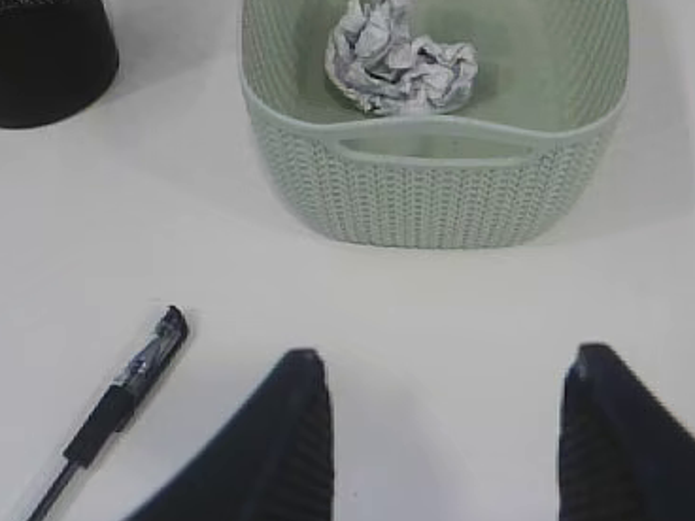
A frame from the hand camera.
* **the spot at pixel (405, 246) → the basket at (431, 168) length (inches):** 3
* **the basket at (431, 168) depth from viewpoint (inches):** 13
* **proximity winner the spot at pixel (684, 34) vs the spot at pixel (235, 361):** spot at pixel (235, 361)
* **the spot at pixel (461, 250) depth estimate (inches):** 16
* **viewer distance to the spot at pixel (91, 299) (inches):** 16
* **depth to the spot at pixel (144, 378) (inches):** 15
